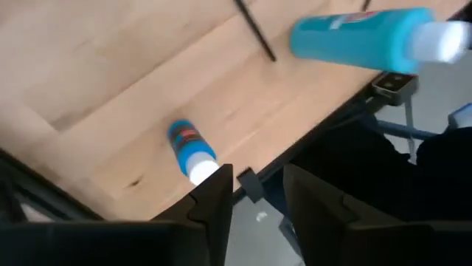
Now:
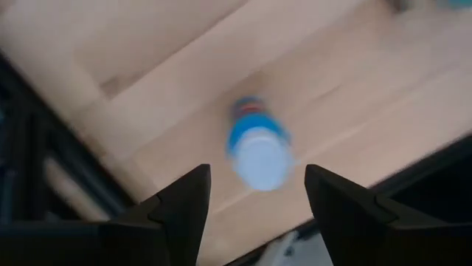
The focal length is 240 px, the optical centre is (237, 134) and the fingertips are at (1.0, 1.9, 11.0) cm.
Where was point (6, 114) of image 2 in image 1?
out of view
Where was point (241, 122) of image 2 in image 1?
[188, 146]
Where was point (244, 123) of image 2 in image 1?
[189, 148]
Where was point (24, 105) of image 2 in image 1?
out of view
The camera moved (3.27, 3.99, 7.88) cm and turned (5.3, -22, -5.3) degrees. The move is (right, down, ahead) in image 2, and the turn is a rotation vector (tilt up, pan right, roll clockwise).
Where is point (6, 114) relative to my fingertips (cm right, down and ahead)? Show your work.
Match in image 1: out of view, so can't triangulate
Estimated depth ≈ 16.3 cm
Right of the camera ≈ -16.0 cm
Down from the camera ≈ -1.4 cm
Offset = (right, down, depth) − fingertips = (-16.0, -1.4, 16.3) − (1.0, 1.9, 11.0) = (-17.0, -3.3, 5.3) cm
If I closed now, would that point be between the fingertips? no
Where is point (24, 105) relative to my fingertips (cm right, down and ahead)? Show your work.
Match in image 1: out of view, so can't triangulate
Estimated depth ≈ 17.5 cm
Right of the camera ≈ -15.8 cm
Down from the camera ≈ -2.2 cm
Offset = (right, down, depth) − fingertips = (-15.8, -2.2, 17.5) − (1.0, 1.9, 11.0) = (-16.8, -4.1, 6.5) cm
If I closed now, would that point be between the fingertips? no
